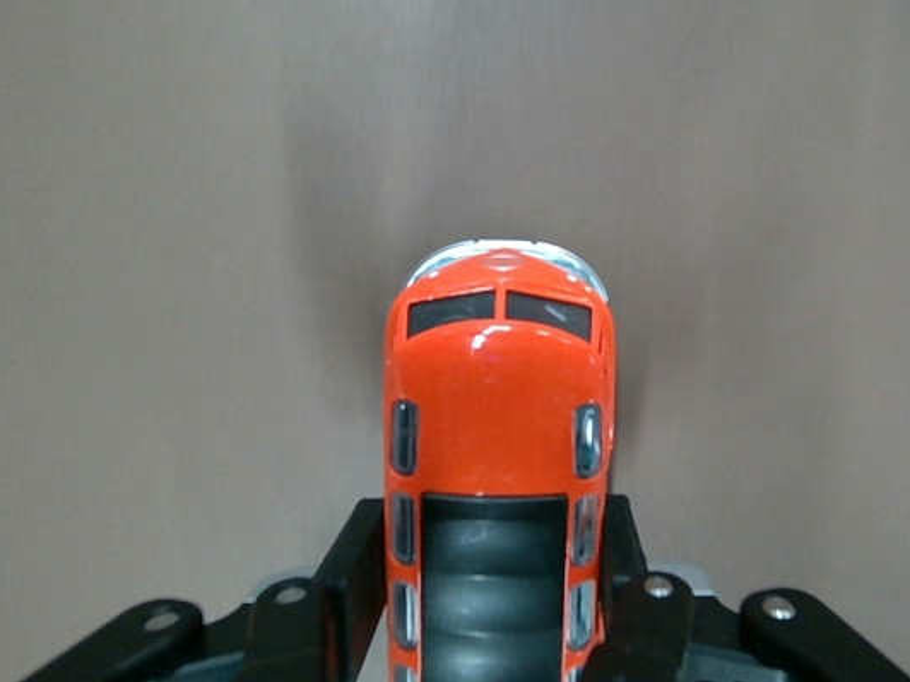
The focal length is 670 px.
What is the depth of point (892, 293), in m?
0.168
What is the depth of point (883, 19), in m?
0.159
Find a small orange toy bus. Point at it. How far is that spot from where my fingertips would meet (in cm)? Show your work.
Where the fingertips would meet: at (494, 531), depth ≈ 16.4 cm
Small orange toy bus: at (502, 323), depth ≈ 11.9 cm
Ahead = object depth − fingertip depth = 11.9 − 16.4 = -4.5 cm
Right of the fingertips ≈ 0.4 cm
Down from the fingertips ≈ -5.5 cm
Straight-line distance = √(ahead² + right² + down²) = √((-4.5)² + 0.4² + (-5.5)²) = 7.1 cm
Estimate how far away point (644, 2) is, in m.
0.156
